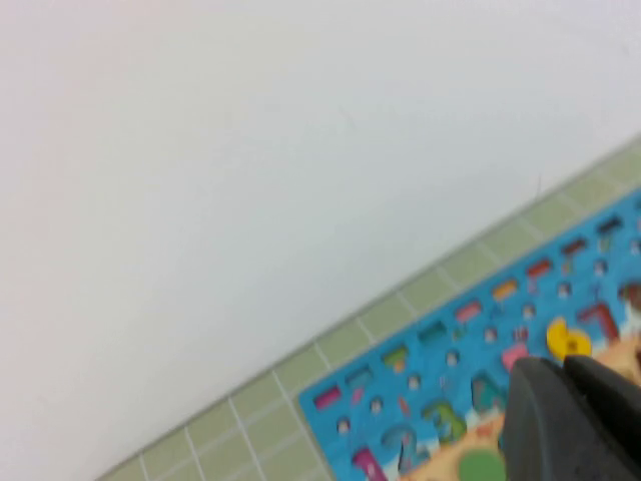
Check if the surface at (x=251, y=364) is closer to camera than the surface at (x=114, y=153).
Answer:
no
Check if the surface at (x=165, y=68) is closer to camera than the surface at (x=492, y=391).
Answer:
yes
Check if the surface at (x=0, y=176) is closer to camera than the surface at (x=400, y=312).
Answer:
yes
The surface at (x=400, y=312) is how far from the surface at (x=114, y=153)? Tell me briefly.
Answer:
About 30.6 centimeters, straight-line.
